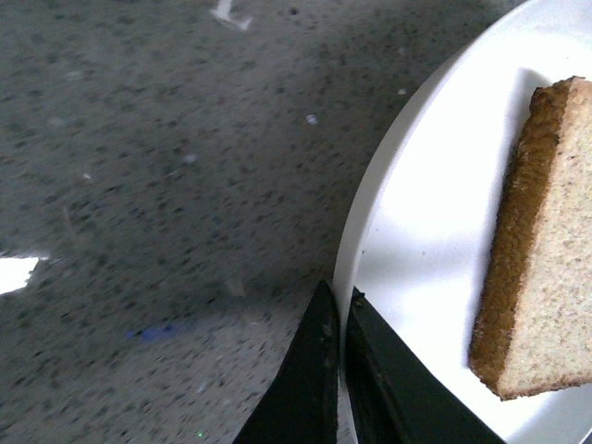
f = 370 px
The distance from the camera to the spot at (143,265) comes out to 11 centimeters.
The depth of the spot at (501,373) is 13 centimeters.
The z-distance from the camera to the spot at (543,292) is 13 centimeters.
The distance from the camera to the spot at (55,47) comes out to 9 centimeters.
By my estimate, the spot at (315,197) is 13 centimeters from the camera.
